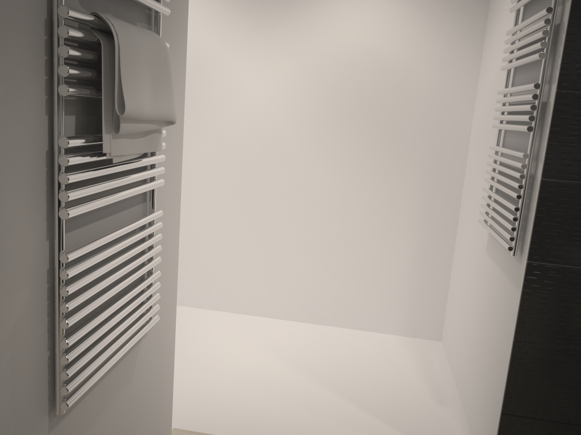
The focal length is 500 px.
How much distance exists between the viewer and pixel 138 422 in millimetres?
1534

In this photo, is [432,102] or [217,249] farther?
[217,249]

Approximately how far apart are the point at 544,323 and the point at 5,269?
1.61m

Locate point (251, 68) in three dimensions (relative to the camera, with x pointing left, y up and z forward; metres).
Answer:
(0.23, 0.76, 2.88)

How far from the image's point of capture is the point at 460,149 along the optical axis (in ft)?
9.14

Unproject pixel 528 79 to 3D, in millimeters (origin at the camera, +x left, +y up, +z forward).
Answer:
(-879, 451, 1857)

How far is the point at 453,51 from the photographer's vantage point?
2.71m

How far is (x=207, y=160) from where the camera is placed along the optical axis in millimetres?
3013

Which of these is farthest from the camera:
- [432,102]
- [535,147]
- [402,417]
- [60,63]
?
[432,102]

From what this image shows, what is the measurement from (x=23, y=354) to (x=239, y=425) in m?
1.31

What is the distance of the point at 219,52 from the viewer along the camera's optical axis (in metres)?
2.90

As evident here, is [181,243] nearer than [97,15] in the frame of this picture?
No

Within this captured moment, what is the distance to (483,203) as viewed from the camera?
2.17 m

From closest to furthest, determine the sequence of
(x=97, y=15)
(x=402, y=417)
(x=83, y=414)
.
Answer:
1. (x=97, y=15)
2. (x=83, y=414)
3. (x=402, y=417)

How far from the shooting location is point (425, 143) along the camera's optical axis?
9.22 ft

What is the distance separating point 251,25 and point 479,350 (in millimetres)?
2052

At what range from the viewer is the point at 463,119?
276 centimetres

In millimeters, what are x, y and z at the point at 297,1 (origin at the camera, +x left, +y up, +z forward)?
(-39, 1107, 2784)

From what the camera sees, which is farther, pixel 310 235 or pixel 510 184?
pixel 310 235

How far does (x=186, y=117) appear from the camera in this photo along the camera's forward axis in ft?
9.81

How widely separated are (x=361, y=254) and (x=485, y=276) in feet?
2.98

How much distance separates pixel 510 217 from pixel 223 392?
1446 millimetres

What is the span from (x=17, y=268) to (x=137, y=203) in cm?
48
